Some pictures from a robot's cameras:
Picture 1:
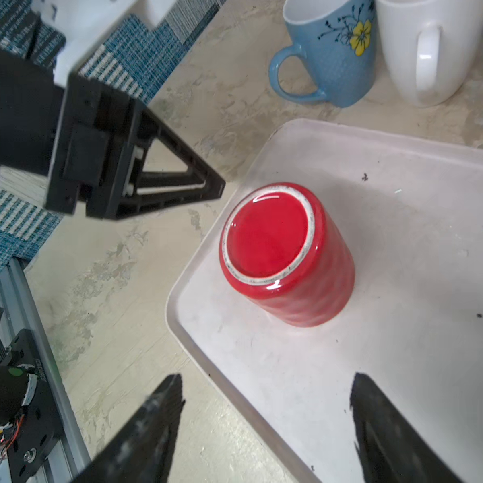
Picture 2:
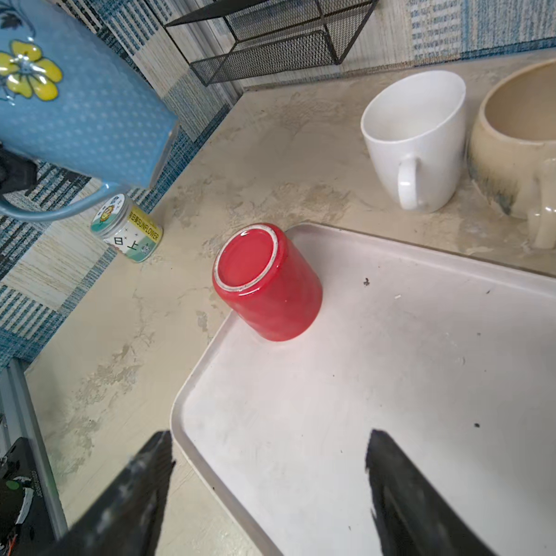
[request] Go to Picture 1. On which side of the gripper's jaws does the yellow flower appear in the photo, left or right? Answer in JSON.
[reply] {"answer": "right"}
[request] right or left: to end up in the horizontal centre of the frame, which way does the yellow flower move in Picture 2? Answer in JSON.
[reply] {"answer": "right"}
